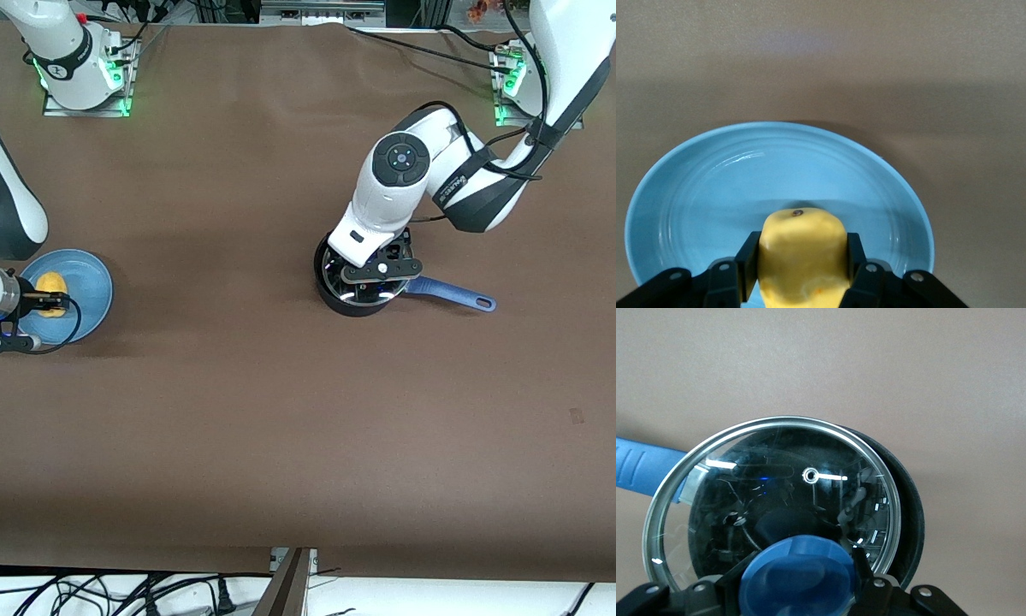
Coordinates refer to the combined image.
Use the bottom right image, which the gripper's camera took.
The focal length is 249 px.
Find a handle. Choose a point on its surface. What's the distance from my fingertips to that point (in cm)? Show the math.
Where the fingertips would meet: at (807, 558), depth ≈ 16.4 cm
Handle: at (641, 465), depth ≈ 16.3 cm
Ahead = object depth − fingertip depth = 16.3 − 16.4 = -0.1 cm
Right of the fingertips ≈ -11.0 cm
Down from the fingertips ≈ -6.2 cm
Distance = √(ahead² + right² + down²) = √((-0.1)² + (-11.0)² + (-6.2)²) = 12.6 cm
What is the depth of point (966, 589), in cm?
28.7
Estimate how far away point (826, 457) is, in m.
0.17
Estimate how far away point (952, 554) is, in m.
0.28
